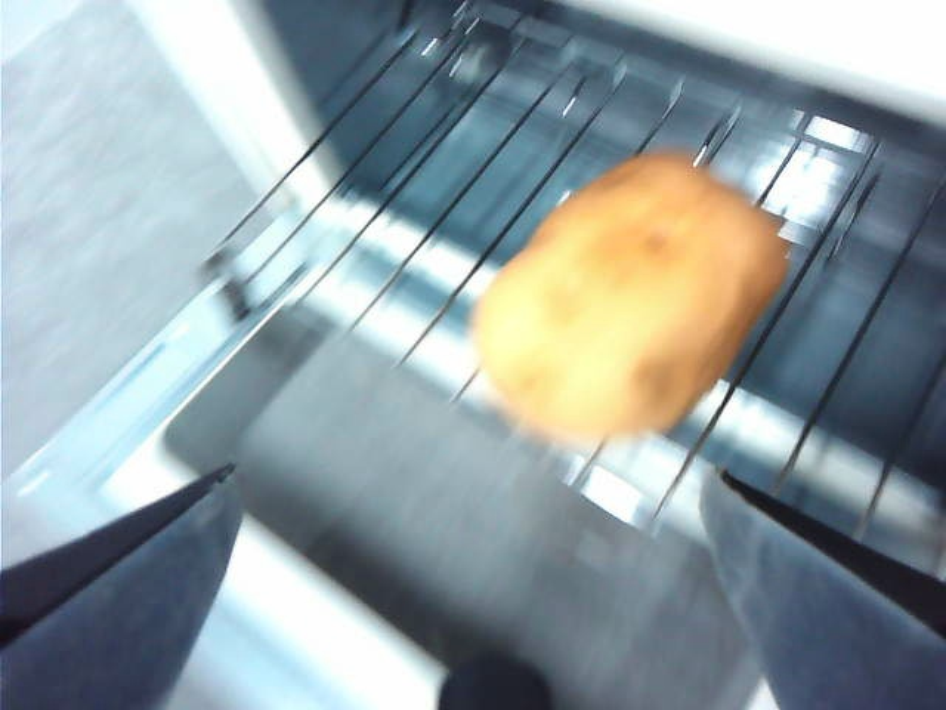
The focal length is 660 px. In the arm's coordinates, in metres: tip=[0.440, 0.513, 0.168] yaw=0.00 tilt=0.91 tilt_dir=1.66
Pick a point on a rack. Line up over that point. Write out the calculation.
Rack: at (430, 161)
Spot straight below the gripper: (521, 606)
Gap right in the image ≈ -0.034 m
Gap up in the image ≈ 0.183 m
Image right, in the arm's axes = (cos(yaw), sin(yaw)) = (cos(0.00), sin(0.00)) = (1.000, 0.000)
Image up, in the arm's axes = (-sin(yaw), cos(yaw)) = (0.000, 1.000)
Move = gap right × image right + gap up × image up = -0.034 × (1.000, 0.000) + 0.183 × (0.000, 1.000) = (-0.034, 0.183) m
Target = tip + move = (0.440, 0.513) + (-0.034, 0.183) = (0.406, 0.696) m
Distance to move = √((-0.034)² + 0.183²) = 0.186 m
Lined up before moving (within 0.02 m)? 0.186 ≥ 0.02, so no
